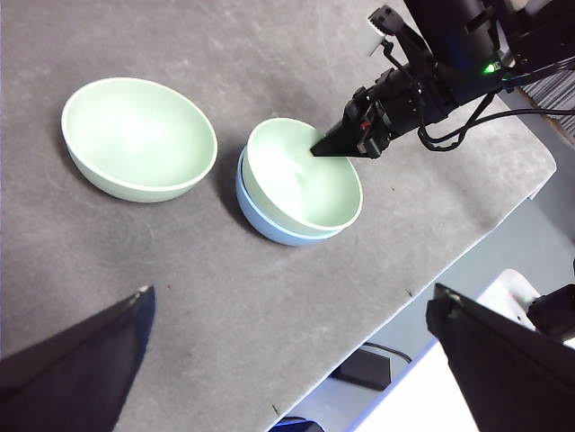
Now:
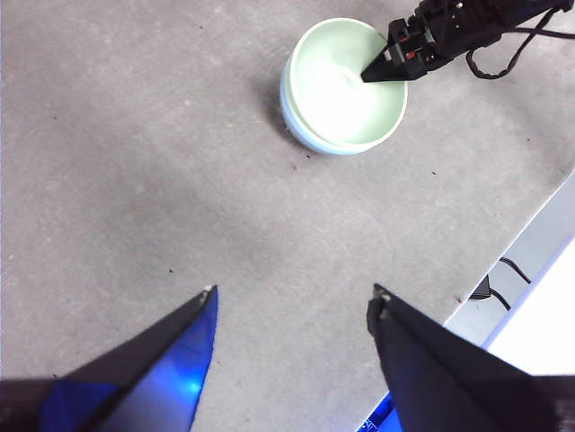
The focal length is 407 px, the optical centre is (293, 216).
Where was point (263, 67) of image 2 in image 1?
[259, 65]
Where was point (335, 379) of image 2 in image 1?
[291, 335]
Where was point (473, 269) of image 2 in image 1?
[422, 272]
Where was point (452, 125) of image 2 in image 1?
[408, 161]
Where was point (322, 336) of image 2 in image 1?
[282, 290]
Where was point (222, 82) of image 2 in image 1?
[221, 60]
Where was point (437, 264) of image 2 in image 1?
[393, 259]
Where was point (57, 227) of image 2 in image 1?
[19, 108]
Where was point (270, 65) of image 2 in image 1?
[266, 65]
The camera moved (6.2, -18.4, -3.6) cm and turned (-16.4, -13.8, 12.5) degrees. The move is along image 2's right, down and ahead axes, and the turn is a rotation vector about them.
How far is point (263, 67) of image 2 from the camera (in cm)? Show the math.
In image 1: (259, 65)
Lens distortion: small
Without the rotation = (259, 65) rotated by (16.4, 13.8, -12.5) degrees = (308, -85)
Shift in y = -85 − 67 = -152 px
Pixels from centre = -85 − 216 = -301 px
Depth = (focal length × move down − pixels from centre × move ahead) / shift = (407 × (-18.4) − (-301) × (-3.6)) / (-152) = (-7488.8 − 1083.6) / (-152) = -8572.4 / (-152) = 56.4 cm
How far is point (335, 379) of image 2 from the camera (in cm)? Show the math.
In image 1: (291, 335)
Lens distortion: small
Without the rotation = (291, 335) rotated by (16.4, 13.8, -12.5) degrees = (402, 204)
Shift in y = 204 − 379 = -175 px
Pixels from centre = 204 − 216 = -12 px
Depth = (focal length × move down − pixels from centre × move ahead) / shift = (407 × (-18.4) − (-12) × (-3.6)) / (-175) = (-7488.8 − 43.2) / (-175) = -7532 / (-175) = 43.0 cm
